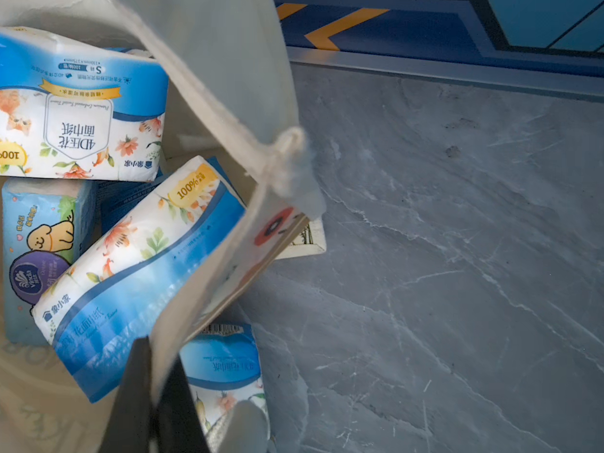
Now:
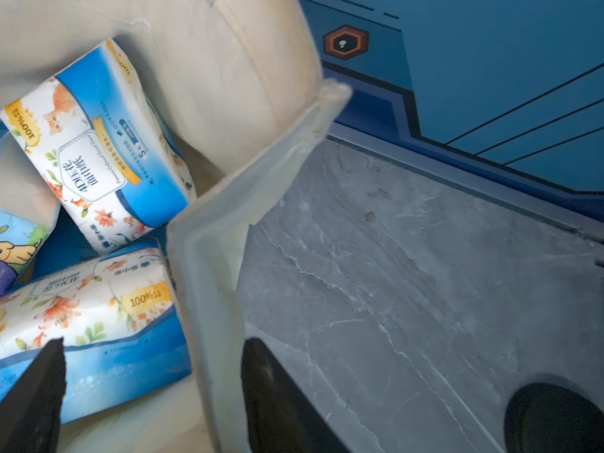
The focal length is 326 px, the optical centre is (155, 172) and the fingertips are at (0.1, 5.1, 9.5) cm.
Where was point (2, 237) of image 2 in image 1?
[36, 221]
